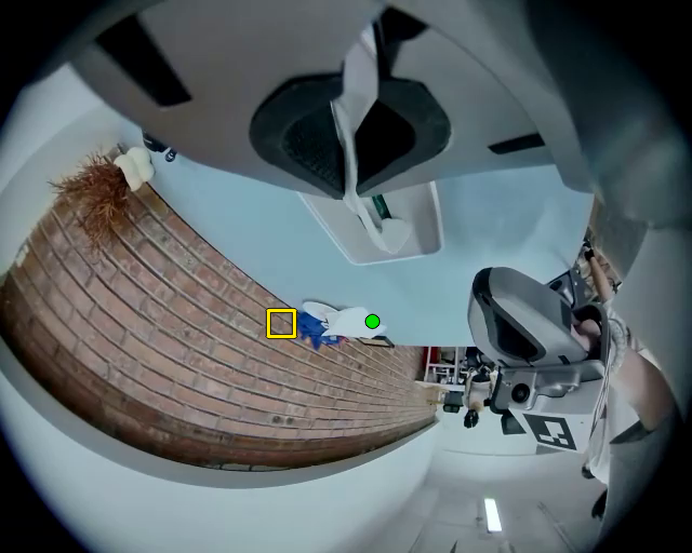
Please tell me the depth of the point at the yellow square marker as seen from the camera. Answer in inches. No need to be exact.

24

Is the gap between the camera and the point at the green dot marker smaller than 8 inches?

no

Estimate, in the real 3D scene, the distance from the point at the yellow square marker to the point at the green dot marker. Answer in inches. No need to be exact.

14

